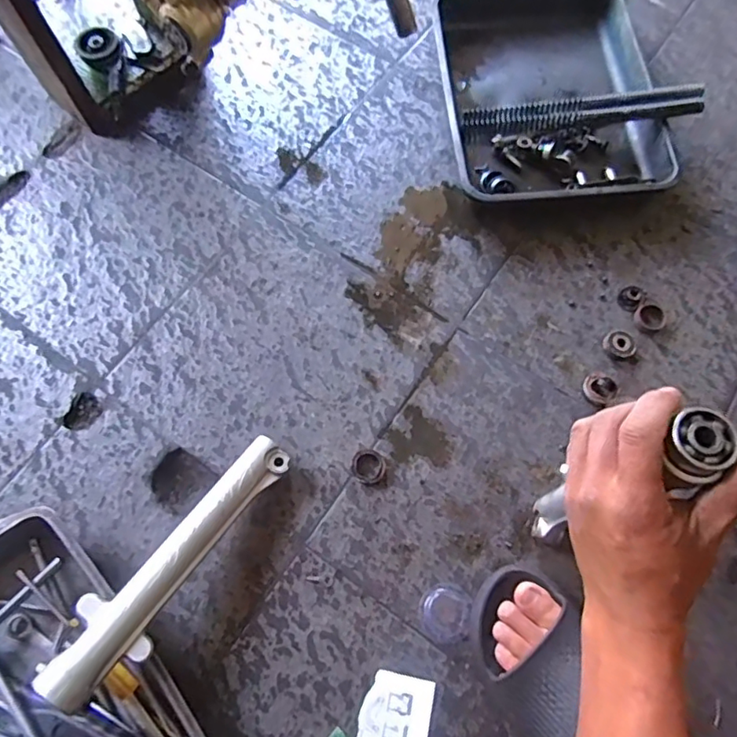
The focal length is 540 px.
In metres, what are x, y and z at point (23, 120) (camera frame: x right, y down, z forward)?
(-0.476, -0.341, 0.744)

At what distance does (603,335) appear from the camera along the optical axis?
63.3 cm

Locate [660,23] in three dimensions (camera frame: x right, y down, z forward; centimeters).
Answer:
(43.3, -51.1, 80.2)

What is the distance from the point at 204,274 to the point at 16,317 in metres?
0.23

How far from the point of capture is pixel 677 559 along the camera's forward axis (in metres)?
0.30

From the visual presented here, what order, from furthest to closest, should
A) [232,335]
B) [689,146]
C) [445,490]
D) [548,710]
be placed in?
[689,146] → [232,335] → [445,490] → [548,710]

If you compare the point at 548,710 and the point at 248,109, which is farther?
the point at 248,109

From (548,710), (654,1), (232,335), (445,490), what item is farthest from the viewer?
(654,1)

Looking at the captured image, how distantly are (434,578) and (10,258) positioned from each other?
631mm

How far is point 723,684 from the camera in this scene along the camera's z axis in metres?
0.52

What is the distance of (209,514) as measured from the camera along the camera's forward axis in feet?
1.69

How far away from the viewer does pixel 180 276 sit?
0.66 meters

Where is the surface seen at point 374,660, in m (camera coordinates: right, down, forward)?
(0.006, 0.282, 0.523)

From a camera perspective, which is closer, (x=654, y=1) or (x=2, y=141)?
(x=2, y=141)

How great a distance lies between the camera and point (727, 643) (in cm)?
52.8

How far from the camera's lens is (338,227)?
68.7 centimetres

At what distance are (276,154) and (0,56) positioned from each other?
0.45 meters

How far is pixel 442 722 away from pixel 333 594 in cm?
15.1

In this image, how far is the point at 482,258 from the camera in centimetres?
67.2

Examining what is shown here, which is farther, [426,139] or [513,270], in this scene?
[426,139]

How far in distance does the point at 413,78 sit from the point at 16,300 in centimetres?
60.5

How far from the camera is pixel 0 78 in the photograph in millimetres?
773

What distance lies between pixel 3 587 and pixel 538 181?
0.77 metres
